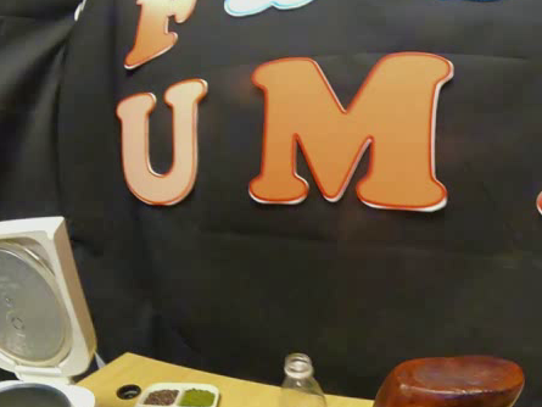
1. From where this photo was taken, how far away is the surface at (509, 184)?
Approximately 54.8 cm
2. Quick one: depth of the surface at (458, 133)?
Approximately 58.0 cm
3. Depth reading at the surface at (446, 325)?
Approximately 60.3 cm
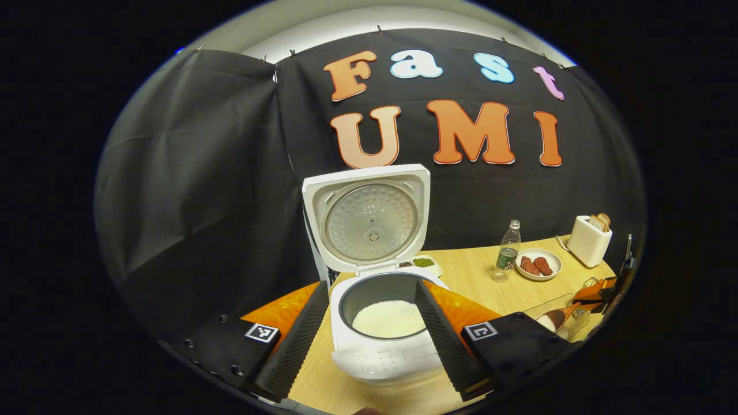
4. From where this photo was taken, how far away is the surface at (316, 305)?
Approximately 11.1 cm
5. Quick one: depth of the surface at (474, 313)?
Approximately 7.9 cm
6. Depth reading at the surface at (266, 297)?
Approximately 65.7 cm
